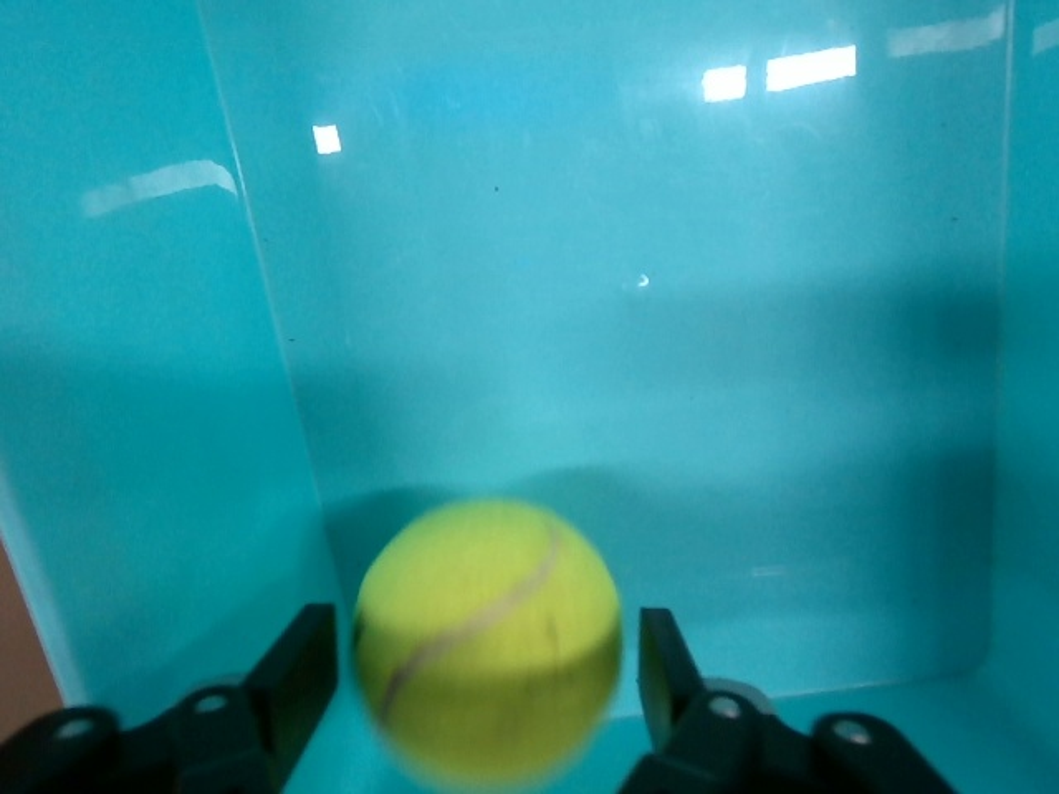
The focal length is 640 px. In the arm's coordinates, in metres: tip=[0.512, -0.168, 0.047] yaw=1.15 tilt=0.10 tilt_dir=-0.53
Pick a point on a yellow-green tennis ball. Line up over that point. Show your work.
Yellow-green tennis ball: at (487, 637)
Spot straight below the gripper: (491, 632)
Offset right in the image ≈ -0.001 m
Offset up in the image ≈ 0.006 m
Image right, in the arm's axes = (cos(yaw), sin(yaw)) = (cos(1.15), sin(1.15)) = (0.408, 0.913)
Image up, in the arm's axes = (-sin(yaw), cos(yaw)) = (-0.913, 0.408)
Move = offset right · image right + offset up · image up = -0.001 · (0.408, 0.913) + 0.006 · (-0.913, 0.408) = (-0.006, 0.002) m
New position = tip + move = (0.512, -0.168) + (-0.006, 0.002) = (0.506, -0.166) m
Length of the move = √((-0.006)² + 0.002²) = 0.006 m
Lined up before moving (within 0.02 m)? 0.006 < 0.02, so yes
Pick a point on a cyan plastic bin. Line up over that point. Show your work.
Cyan plastic bin: at (692, 277)
Spot straight below the gripper: (491, 632)
Offset right in the image ≈ 0.059 m
Offset up in the image ≈ 0.088 m
Image right, in the arm's axes = (cos(yaw), sin(yaw)) = (cos(1.15), sin(1.15)) = (0.408, 0.913)
Image up, in the arm's axes = (-sin(yaw), cos(yaw)) = (-0.913, 0.408)
Move = offset right · image right + offset up · image up = 0.059 · (0.408, 0.913) + 0.088 · (-0.913, 0.408) = (-0.056, 0.090) m
New position = tip + move = (0.512, -0.168) + (-0.056, 0.090) = (0.456, -0.078) m
Length of the move = √((-0.056)² + 0.090²) = 0.106 m
Lined up before moving (within 0.02 m)? 0.106 ≥ 0.02, so no
